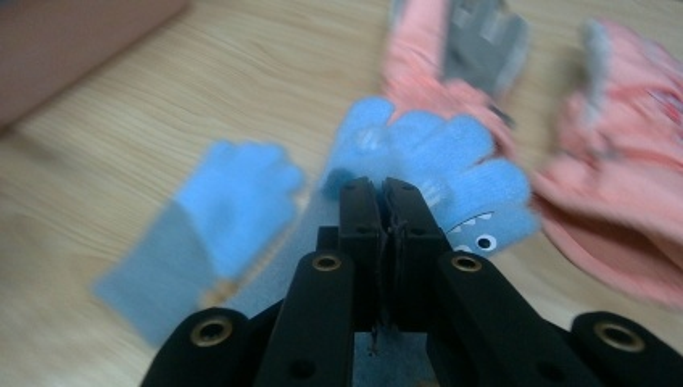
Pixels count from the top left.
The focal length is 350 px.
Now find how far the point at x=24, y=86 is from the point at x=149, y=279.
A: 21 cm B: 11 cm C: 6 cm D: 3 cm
A

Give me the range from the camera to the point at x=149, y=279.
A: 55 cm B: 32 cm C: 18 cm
C

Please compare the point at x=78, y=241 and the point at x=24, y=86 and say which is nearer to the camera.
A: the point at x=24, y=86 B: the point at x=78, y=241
B

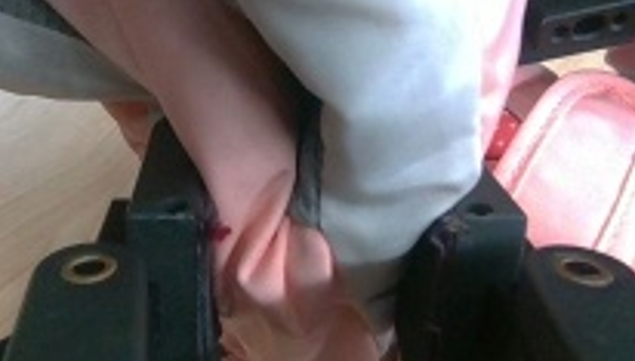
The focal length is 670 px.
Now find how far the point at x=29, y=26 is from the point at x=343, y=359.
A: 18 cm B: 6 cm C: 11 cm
B

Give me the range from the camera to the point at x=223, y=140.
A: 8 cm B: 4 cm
A

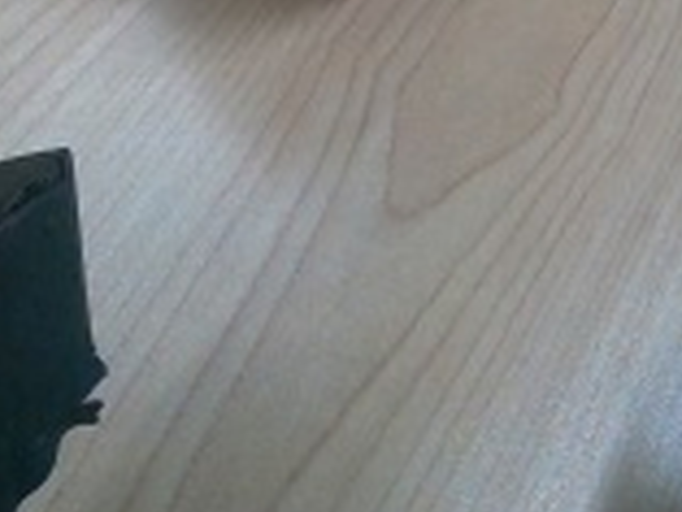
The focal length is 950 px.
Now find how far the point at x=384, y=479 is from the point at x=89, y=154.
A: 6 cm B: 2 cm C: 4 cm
A

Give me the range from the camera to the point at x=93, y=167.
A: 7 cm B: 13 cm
B

